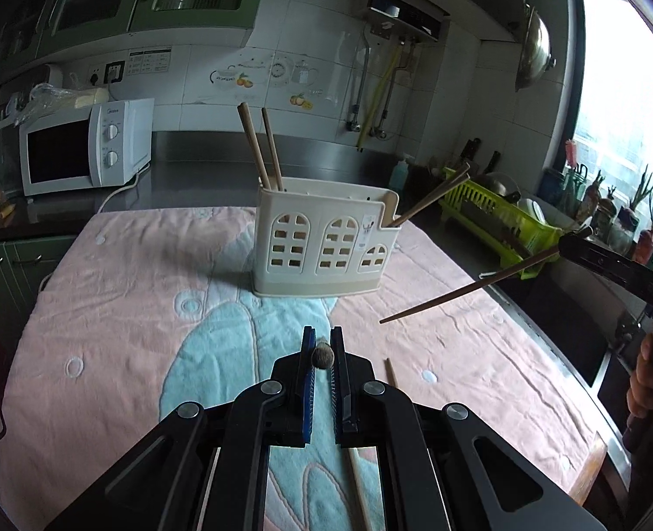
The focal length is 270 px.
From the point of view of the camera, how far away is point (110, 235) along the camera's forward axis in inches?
14.57

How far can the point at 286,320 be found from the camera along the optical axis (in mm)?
319

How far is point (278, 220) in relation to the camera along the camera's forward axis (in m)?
0.295

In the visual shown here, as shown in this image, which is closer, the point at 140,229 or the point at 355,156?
the point at 140,229

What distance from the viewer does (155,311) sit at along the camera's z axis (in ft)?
0.897

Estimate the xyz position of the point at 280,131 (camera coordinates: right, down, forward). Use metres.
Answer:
(-0.189, -0.545, 0.994)

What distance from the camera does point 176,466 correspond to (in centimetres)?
4.2

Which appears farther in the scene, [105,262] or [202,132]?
[202,132]

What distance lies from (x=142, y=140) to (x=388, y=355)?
2.990 feet

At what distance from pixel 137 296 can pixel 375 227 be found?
12.70 inches

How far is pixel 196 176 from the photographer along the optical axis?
74.6 cm

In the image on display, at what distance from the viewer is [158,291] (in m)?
0.303

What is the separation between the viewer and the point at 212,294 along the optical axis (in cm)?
32.7

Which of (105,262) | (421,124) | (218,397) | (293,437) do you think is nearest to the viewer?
(293,437)

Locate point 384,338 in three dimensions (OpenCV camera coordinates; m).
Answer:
(0.073, 0.093, 0.328)

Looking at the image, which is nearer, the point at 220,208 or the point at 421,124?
the point at 220,208

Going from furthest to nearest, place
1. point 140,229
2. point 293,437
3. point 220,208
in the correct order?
point 220,208 → point 140,229 → point 293,437

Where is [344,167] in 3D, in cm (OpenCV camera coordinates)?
(8.0, -44.4, 116.3)

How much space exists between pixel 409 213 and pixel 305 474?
325mm

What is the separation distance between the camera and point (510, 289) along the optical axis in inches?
22.66

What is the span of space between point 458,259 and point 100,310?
0.738 m

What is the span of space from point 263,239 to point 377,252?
0.514ft

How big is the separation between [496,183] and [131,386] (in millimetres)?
1028
